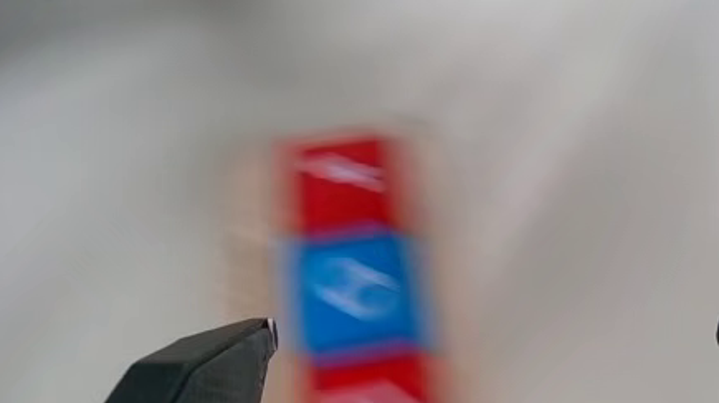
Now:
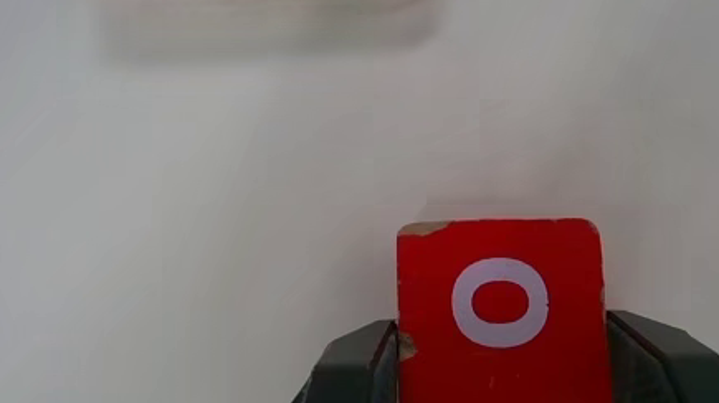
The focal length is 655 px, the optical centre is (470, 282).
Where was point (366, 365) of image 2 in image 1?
on the gripper
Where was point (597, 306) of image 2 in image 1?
on the gripper
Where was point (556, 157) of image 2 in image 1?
out of view
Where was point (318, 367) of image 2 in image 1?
on the gripper
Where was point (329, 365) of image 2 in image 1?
on the gripper
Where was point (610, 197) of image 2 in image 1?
out of view
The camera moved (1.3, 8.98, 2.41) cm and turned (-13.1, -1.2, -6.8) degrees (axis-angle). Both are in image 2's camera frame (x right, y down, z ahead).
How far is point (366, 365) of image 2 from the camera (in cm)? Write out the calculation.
Same point in image 1: it moves with the camera, so can't triangulate
Depth by eye ≈ 7.7 cm
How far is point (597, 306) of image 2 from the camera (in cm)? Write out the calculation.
Same point in image 1: it moves with the camera, so can't triangulate
Depth by eye ≈ 9.7 cm
